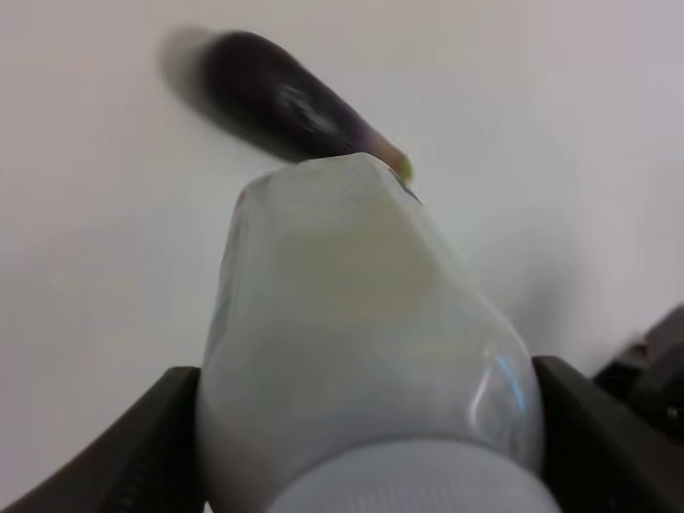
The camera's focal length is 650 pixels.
**Question:** How much distance separates the camera from the point at column 45, row 412?
**Answer:** Approx. 324 mm.

**Question:** Find the eggplant. Give the pixel, then the depth in millimeters.
**Answer:** column 283, row 107, 346 mm

**Question:** Which has the lower depth value, the point at column 57, row 41 or the point at column 546, row 234?
**Answer:** The point at column 57, row 41.

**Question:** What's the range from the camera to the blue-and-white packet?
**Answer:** No blue-and-white packet visible.

